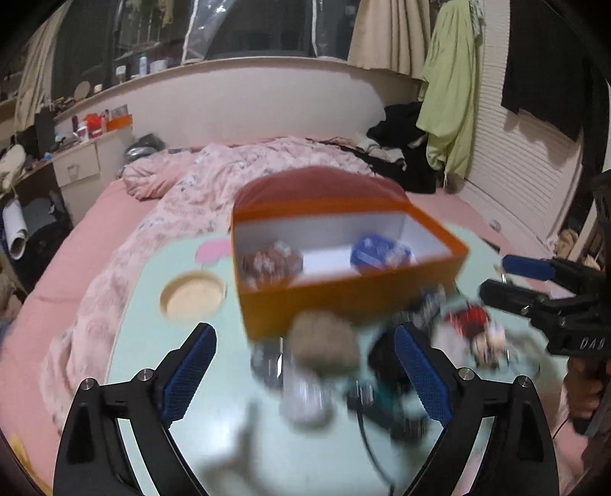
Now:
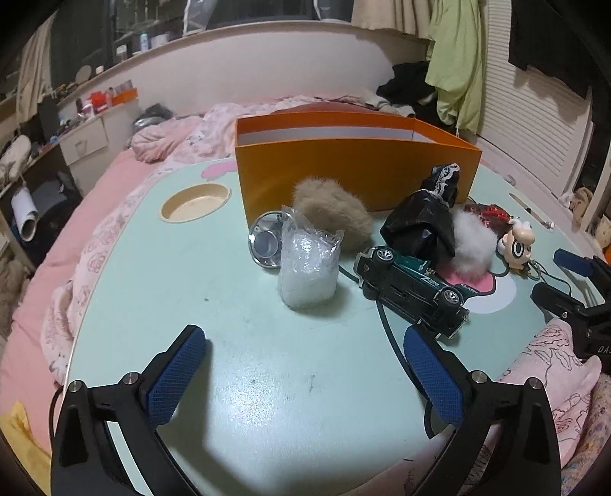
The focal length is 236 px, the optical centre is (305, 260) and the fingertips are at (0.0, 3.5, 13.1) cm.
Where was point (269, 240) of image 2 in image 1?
[269, 364]
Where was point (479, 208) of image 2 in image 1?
[458, 314]
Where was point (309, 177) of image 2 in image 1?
[305, 311]
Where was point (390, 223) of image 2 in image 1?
[375, 359]
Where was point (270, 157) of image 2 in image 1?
[270, 300]
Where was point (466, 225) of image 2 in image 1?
[443, 345]
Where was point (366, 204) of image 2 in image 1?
[355, 319]
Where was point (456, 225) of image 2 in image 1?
[434, 342]
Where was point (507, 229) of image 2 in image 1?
[482, 334]
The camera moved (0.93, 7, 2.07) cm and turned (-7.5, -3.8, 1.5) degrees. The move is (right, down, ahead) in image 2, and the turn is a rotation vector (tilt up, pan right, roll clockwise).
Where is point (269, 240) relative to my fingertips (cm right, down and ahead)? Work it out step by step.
Same point in image 1: (269, 364)
Lens distortion: too large to triangulate
Estimated depth ≈ 13.8 cm
Right of the camera = (x - centre x) · depth / focal length = (269 - 305) · 13.8 / 236 = -2.1 cm
Down from the camera = (y - centre y) · depth / focal length = (240 - 260) · 13.8 / 236 = -1.2 cm
Offset = (right, down, depth) - fingertips = (-2.1, -1.2, 13.8) - (0.0, 3.5, 13.1) = (-2.1, -4.7, 0.7) cm
If I closed now, would that point be between the fingertips? no
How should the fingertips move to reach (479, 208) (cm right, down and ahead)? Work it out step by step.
Same point in image 1: (458, 314)
Lens distortion: too large to triangulate
Estimated depth ≈ 16.1 cm
Right of the camera ≈ 15.1 cm
Down from the camera ≈ -4.5 cm
Offset = (right, down, depth) - fingertips = (15.1, -4.5, 16.1) - (0.0, 3.5, 13.1) = (15.1, -8.0, 3.0) cm
If I closed now, would that point be between the fingertips? no
